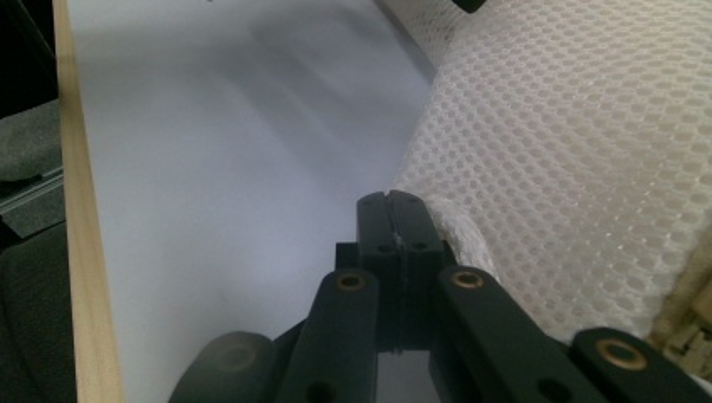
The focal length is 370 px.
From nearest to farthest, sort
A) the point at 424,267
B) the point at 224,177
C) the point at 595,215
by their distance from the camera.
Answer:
the point at 424,267 → the point at 595,215 → the point at 224,177

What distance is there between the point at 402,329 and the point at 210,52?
222 millimetres

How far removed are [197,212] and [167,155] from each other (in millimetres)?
43

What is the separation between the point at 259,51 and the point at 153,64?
0.070 metres

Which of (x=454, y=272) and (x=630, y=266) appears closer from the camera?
(x=454, y=272)

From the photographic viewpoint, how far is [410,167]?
0.154 metres

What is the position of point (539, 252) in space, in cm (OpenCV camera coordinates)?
(5.3, 1.5, 10.5)

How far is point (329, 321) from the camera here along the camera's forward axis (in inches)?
2.38

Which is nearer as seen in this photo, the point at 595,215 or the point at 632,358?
the point at 632,358

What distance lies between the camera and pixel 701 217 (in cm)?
10.9

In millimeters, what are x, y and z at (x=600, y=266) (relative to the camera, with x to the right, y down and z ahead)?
(78, 21, 115)

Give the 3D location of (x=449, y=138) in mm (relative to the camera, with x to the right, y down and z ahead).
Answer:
(38, -25, 147)

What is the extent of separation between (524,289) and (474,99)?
81 millimetres

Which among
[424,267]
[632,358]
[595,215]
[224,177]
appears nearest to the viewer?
[632,358]

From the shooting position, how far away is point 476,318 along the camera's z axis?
0.059 meters

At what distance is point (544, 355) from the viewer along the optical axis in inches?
2.00

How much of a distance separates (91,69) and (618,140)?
0.294 m

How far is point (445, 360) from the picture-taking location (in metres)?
0.068

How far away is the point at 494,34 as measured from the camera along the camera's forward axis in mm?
156

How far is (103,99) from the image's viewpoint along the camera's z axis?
0.220 meters

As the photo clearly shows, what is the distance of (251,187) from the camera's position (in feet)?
0.573

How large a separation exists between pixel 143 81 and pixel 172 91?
0.026m

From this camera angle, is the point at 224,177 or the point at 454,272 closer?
the point at 454,272
